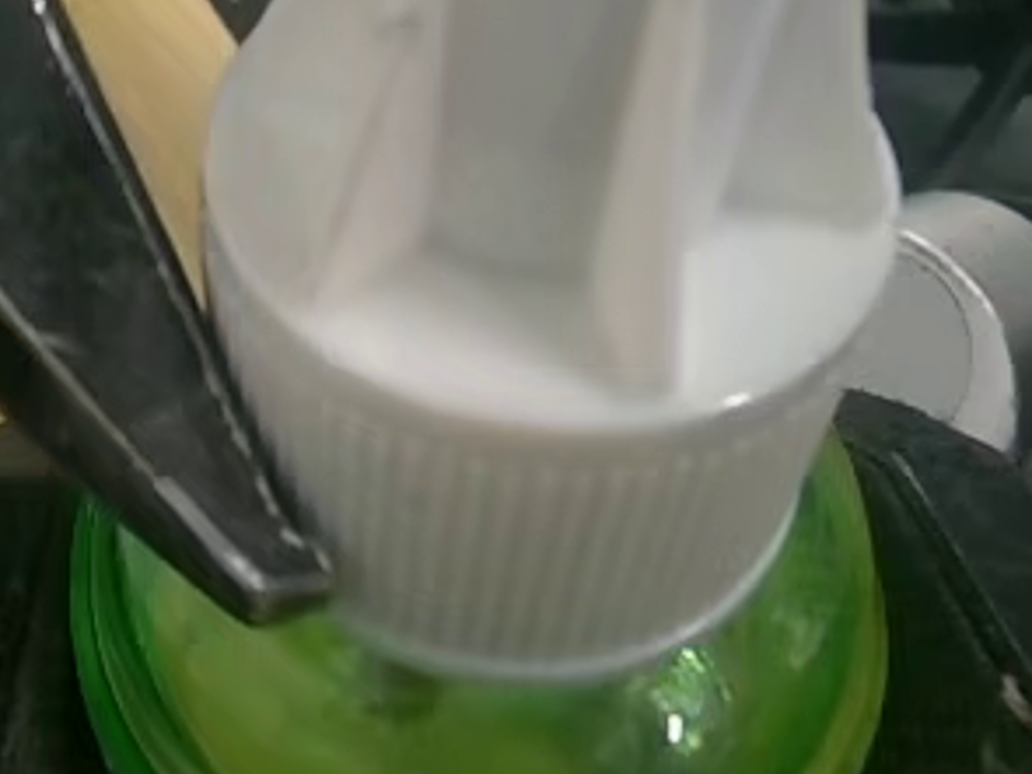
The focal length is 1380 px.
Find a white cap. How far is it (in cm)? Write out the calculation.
Location: (550, 183)
Edge pixels: (235, 59), (865, 79)
Apparent size = sqrt((865 - 235)^2 + (79 - 59)^2) = 630 px
Real size: about 2.6 cm
Distance from the camera = focal length * real size / apparent size = 1380 * 2.6 / 630 = 5.7 cm
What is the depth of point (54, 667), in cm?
6.6
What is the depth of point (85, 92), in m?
0.068
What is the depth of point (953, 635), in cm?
6.6
